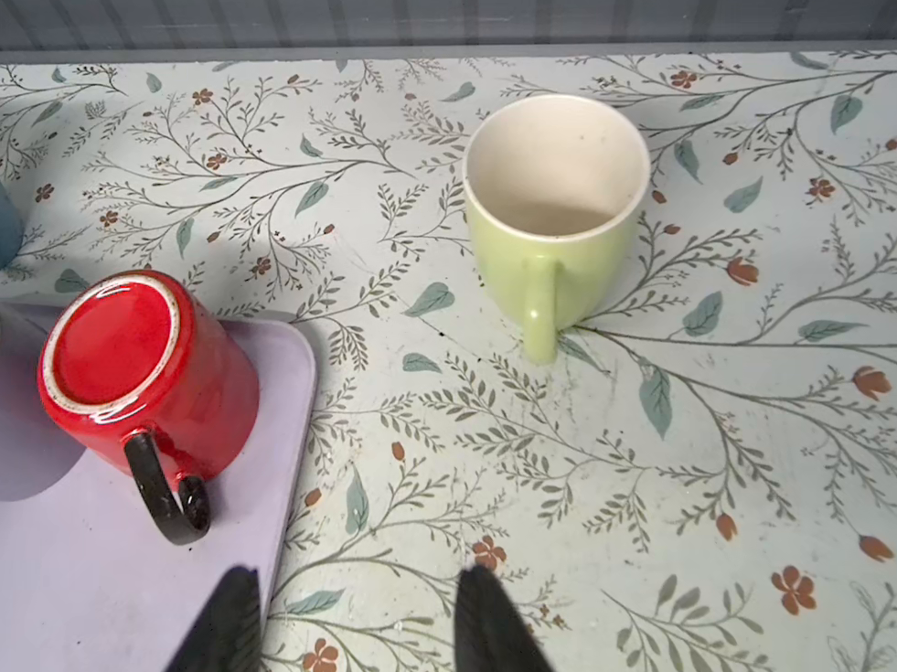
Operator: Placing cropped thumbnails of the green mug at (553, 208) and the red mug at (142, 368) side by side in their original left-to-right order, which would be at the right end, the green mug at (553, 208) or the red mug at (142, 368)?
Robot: The green mug
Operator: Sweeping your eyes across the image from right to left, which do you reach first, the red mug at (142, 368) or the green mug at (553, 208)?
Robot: The green mug
